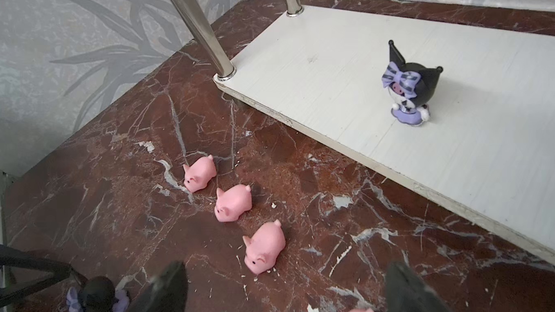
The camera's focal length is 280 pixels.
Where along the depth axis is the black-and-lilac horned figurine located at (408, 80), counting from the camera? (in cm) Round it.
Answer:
22
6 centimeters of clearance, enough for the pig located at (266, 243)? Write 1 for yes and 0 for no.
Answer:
1
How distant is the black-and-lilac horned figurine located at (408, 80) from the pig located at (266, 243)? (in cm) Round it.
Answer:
19
